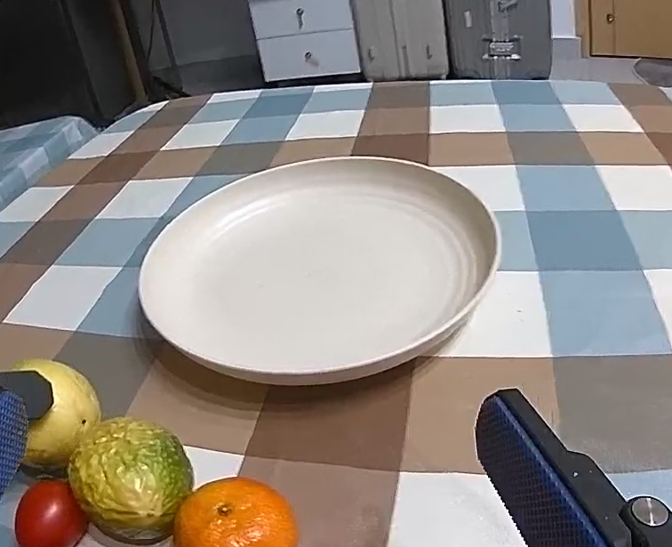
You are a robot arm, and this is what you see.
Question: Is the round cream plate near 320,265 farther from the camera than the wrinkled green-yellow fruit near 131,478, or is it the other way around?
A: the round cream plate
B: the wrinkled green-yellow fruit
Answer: A

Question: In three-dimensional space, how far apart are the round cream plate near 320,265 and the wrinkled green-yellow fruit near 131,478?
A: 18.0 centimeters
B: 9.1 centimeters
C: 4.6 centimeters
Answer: A

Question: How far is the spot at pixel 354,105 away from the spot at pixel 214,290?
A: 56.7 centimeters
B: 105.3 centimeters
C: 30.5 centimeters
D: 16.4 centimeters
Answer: C

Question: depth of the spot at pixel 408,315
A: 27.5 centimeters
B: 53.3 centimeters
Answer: A

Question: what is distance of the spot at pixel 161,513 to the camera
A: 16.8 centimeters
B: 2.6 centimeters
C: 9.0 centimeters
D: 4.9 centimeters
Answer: A

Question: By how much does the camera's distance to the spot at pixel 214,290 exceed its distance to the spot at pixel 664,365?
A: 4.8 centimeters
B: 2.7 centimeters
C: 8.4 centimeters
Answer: C

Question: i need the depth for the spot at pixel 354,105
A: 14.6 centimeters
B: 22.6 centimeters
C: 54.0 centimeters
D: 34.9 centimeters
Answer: C

